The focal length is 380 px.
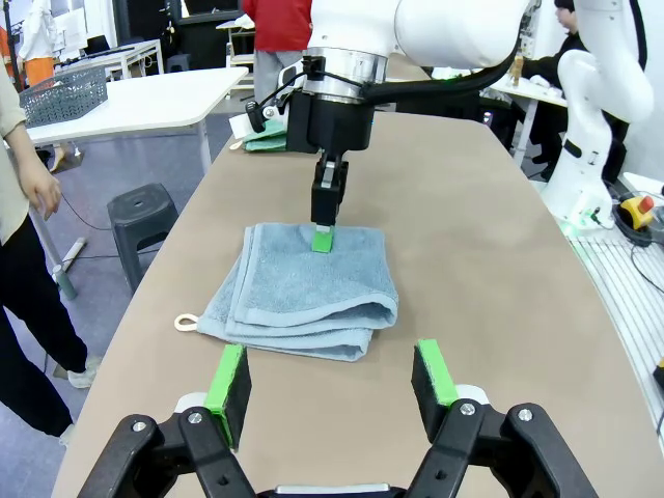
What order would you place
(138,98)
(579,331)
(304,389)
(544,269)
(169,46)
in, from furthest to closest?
(169,46), (138,98), (544,269), (579,331), (304,389)

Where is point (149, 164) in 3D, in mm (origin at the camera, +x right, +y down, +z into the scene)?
(-1358, -687, 2557)

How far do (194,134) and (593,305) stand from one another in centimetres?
313.1

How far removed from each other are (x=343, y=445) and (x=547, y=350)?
24.5cm

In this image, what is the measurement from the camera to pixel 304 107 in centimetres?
37.6

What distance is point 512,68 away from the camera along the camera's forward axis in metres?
1.544

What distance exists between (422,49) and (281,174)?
34.7cm

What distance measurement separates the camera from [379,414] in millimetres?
311

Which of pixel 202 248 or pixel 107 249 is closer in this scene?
pixel 202 248

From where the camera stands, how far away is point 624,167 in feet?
8.659

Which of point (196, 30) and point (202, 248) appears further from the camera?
point (196, 30)

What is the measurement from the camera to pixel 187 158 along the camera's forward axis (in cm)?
260.3

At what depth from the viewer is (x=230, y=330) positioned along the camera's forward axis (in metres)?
0.375

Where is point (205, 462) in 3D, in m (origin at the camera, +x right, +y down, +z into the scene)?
(-0.031, 0.051, 0.080)

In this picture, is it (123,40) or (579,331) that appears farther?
(123,40)

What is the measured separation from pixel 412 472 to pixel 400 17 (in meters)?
0.419

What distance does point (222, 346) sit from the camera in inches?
14.29

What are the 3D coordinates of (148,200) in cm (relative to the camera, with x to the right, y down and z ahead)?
(-74.2, -22.5, 140.8)

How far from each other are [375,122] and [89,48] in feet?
10.221

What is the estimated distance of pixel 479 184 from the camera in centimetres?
62.4

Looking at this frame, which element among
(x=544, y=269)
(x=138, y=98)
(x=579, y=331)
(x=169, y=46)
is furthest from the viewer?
(x=169, y=46)

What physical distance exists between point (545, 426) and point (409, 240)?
16.55 inches

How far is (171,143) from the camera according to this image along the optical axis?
110.71 inches
